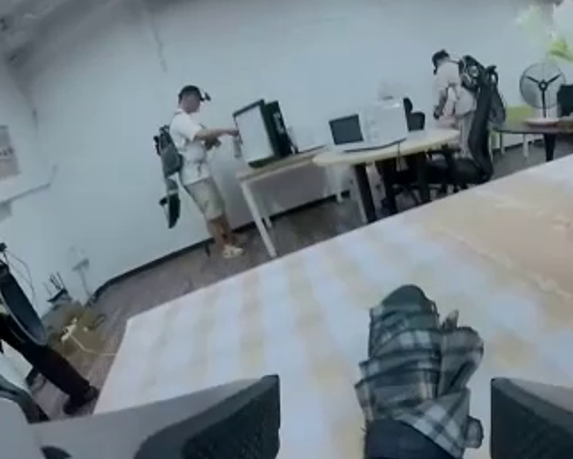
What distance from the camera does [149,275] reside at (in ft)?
9.164

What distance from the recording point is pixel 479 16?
2.134 m

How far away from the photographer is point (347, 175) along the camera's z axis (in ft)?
9.192

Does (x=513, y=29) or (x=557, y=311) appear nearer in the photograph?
(x=557, y=311)

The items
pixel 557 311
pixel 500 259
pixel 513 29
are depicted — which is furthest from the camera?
pixel 513 29

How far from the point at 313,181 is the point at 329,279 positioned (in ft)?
8.411

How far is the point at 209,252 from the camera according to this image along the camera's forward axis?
2738 mm

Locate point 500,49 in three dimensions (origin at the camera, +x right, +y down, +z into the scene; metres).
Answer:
(2.346, -2.290, 2.214)

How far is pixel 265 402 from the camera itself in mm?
76

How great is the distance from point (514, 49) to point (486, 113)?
7.592 feet

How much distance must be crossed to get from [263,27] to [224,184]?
152.4cm

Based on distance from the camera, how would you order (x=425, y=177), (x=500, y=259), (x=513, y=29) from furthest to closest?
(x=513, y=29), (x=425, y=177), (x=500, y=259)

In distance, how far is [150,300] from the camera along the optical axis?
2.240 meters

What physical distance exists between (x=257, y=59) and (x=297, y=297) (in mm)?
2678

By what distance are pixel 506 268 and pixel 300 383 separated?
26.2cm

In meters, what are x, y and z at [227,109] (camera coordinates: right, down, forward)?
(-0.591, -1.106, 2.558)

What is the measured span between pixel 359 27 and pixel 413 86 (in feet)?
2.667

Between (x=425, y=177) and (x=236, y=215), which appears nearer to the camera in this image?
(x=425, y=177)

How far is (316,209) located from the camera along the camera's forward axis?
2.834 metres

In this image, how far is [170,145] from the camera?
83.58 inches

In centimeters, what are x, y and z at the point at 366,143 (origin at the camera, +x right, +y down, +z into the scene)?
(40.8, -46.6, 137.1)

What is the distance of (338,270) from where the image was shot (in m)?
0.383

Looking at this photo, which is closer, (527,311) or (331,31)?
(527,311)
